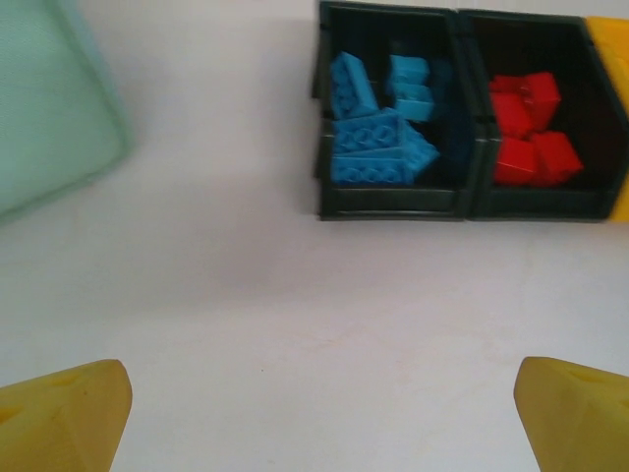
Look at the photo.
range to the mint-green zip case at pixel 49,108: 24.4 cm
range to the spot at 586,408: 7.0 cm
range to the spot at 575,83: 33.9 cm
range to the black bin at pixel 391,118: 31.6 cm
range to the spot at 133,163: 33.1 cm
